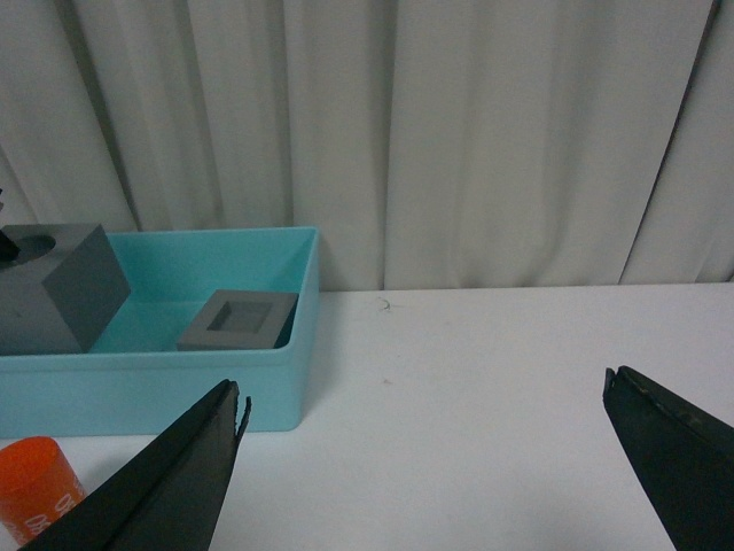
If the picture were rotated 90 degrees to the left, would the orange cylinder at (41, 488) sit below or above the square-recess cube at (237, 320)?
below
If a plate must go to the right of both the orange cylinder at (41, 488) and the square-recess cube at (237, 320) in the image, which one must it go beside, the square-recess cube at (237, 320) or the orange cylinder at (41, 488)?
the square-recess cube
